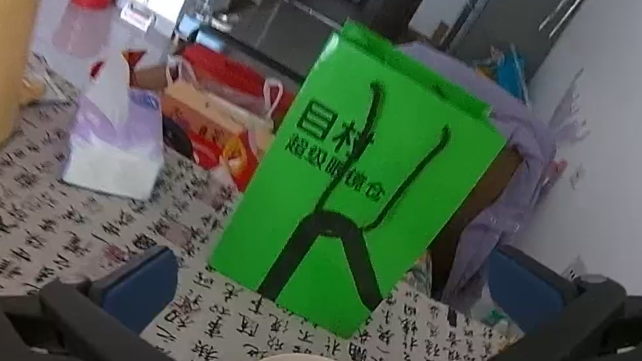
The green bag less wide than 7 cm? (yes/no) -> No.
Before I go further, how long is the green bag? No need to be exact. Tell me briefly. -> Roughly 29 cm at its longest.
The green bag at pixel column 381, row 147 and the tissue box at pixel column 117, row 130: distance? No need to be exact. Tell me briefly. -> Straight line: 27 cm.
